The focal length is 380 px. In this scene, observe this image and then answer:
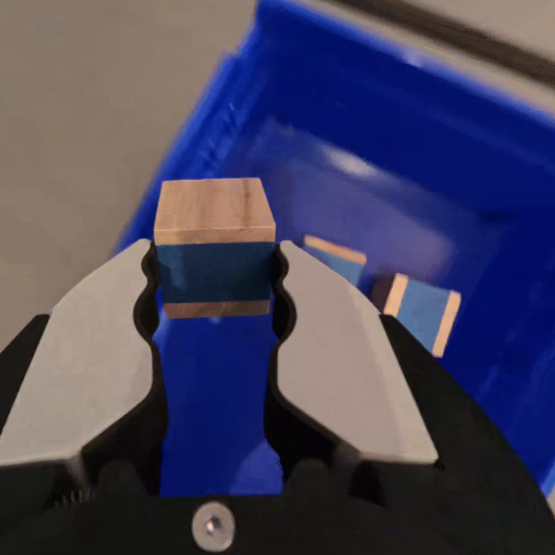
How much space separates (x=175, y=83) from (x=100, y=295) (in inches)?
9.34

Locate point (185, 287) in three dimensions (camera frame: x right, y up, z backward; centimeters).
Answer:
(-3.3, -0.3, -12.6)

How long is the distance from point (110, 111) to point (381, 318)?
26.8cm

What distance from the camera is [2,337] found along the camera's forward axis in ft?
0.86

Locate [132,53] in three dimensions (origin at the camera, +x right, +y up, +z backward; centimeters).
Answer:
(-11.3, 17.3, -27.0)

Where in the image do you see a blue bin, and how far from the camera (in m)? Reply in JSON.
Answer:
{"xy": [402, 78], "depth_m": 0.190}

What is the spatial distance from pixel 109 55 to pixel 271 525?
1.069 feet

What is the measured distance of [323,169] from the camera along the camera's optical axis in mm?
276

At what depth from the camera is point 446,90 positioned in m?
0.19

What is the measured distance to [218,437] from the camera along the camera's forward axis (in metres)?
0.27

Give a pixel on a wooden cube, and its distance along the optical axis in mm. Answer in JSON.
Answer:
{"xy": [214, 243], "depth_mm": 118}

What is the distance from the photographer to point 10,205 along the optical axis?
0.858 feet

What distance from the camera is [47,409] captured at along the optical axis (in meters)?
0.07

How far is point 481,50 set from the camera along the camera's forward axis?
28.9 centimetres

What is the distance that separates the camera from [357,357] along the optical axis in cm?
8.6
